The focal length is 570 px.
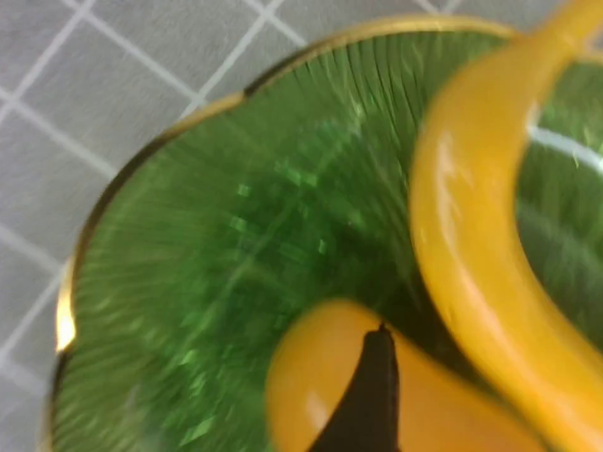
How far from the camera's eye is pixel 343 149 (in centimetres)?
19.5

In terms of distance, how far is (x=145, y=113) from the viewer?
21.8cm

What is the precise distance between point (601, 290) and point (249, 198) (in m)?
0.130

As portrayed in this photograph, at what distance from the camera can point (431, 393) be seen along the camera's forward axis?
0.158m

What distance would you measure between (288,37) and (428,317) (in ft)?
0.378

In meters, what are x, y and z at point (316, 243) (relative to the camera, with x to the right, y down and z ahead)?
(0.005, 0.006, 0.200)

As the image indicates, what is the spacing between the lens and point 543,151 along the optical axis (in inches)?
7.74

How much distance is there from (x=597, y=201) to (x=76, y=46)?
7.77 inches

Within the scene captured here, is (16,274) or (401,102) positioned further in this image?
(16,274)

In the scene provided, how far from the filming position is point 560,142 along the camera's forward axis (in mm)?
197

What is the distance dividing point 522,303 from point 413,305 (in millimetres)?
48

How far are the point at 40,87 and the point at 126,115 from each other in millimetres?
32

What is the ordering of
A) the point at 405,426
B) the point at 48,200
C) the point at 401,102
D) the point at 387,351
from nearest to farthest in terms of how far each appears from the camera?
the point at 387,351 < the point at 405,426 < the point at 401,102 < the point at 48,200

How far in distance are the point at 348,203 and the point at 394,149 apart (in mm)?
24

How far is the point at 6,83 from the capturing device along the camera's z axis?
0.714ft

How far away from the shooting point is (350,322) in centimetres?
17.1

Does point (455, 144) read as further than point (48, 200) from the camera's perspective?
No

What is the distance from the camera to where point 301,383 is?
0.164m

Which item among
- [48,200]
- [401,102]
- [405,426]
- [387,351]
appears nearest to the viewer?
[387,351]

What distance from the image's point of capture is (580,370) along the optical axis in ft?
0.496

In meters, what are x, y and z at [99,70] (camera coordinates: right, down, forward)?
(-0.075, -0.058, 0.218)

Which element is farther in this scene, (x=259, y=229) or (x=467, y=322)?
(x=259, y=229)

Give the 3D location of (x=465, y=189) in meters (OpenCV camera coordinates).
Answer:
(0.045, -0.010, 0.152)
